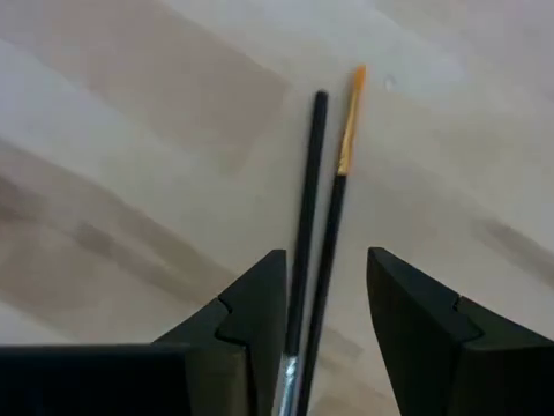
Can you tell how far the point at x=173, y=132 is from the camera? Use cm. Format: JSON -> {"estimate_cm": 15.0}
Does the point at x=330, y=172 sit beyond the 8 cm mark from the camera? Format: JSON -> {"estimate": true}
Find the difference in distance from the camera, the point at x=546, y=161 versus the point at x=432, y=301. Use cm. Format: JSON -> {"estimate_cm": 7.9}
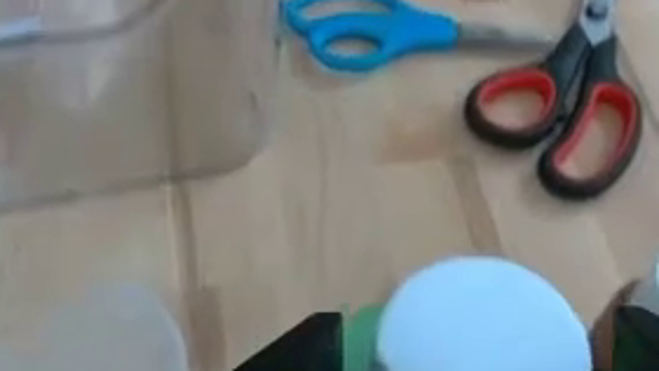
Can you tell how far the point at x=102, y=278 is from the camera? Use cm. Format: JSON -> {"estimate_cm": 28.2}
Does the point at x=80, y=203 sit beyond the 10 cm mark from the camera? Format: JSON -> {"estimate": true}
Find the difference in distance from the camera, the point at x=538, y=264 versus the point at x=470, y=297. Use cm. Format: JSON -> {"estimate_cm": 19.4}
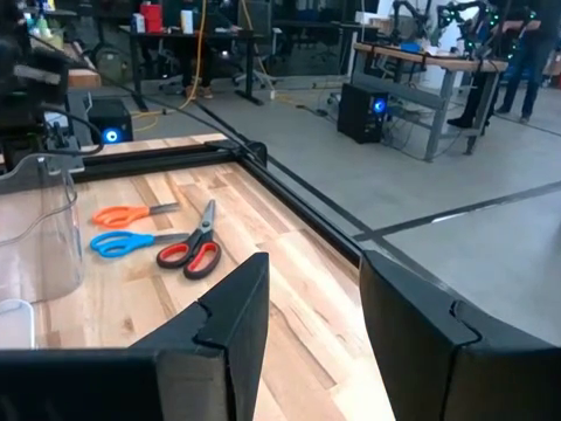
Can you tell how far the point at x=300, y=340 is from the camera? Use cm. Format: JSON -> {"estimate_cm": 38.2}
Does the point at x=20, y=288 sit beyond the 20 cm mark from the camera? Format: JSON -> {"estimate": true}
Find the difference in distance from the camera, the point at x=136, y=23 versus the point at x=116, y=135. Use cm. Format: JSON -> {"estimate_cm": 131.6}
